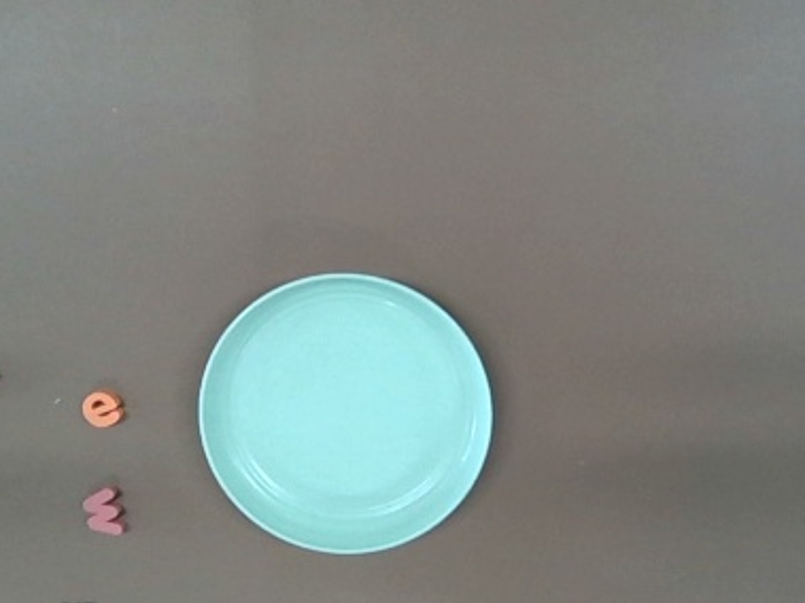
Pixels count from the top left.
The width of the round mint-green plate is 200 millimeters.
